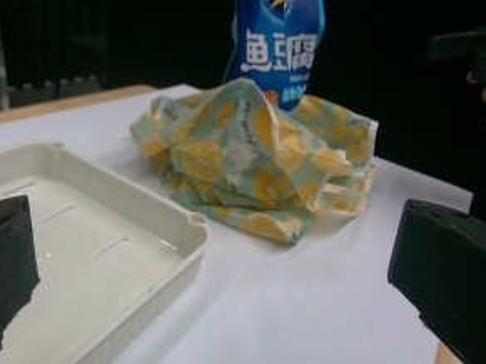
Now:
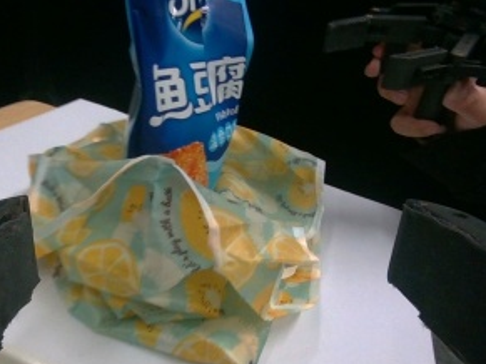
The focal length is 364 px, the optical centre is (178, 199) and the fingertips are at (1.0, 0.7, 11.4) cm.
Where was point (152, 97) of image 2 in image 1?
[244, 51]
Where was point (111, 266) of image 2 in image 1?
[205, 153]
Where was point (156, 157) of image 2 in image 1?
[243, 80]
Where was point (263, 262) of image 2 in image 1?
[307, 157]
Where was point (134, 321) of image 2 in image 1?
[214, 205]
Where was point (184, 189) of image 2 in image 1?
[259, 104]
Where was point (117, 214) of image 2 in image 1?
[212, 125]
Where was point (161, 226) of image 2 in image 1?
[241, 124]
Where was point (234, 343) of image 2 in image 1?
[283, 219]
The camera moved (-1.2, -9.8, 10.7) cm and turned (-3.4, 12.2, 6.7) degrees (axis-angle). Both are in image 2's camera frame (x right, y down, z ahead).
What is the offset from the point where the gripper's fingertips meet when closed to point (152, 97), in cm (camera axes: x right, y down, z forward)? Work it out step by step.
Match in image 1: (244, 51)
Lens distortion: small
Corrected for the turn = (244, 51) rotated by (3.4, -12.2, -6.7) degrees = (147, 25)
Parallax in y = 25 − 97 = -72 px
Pixels from centre = 25 − 199 = -174 px
Depth = (focal length × move down − pixels from centre × move ahead) / parallax = (364 × (-9.8) − (-174) × 10.7) / (-72) = (-3567.2 − (-1861.8)) / (-72) = -1705.4 / (-72) = 23.7 cm
Right of the camera = (x − centre x) × depth / focal length = (152 − 178) × 23.7 / 364 = -1.7 cm
Down from the camera = (y − centre y) × depth / focal length = (97 − 199) × 23.7 / 364 = -6.6 cm
Offset = (right, down, depth) − fingertips = (-1.7, -6.6, 23.7) − (1.0, 0.7, 11.4) = (-2.7, -7.3, 12.3) cm
Between the fingers? no
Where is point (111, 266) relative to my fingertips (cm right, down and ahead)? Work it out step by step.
Match in image 1: (205, 153)
Lens distortion: small
Corrected for the turn = (205, 153) rotated by (3.4, -12.2, -6.7) degrees = (120, 132)
Parallax in y = 132 − 266 = -134 px
Pixels from centre = 132 − 199 = -67 px
Depth = (focal length × move down − pixels from centre × move ahead) / parallax = (364 × (-9.8) − (-67) × 10.7) / (-134) = (-3567.2 − (-716.9)) / (-134) = -2850.3 / (-134) = 21.3 cm
Right of the camera = (x − centre x) × depth / focal length = (111 − 178) × 21.3 / 364 = -3.9 cm
Down from the camera = (y − centre y) × depth / focal length = (266 − 199) × 21.3 / 364 = 3.9 cm
Offset = (right, down, depth) − fingertips = (-3.9, 3.9, 21.3) − (1.0, 0.7, 11.4) = (-4.9, 3.2, 9.9) cm
Between the fingers? no
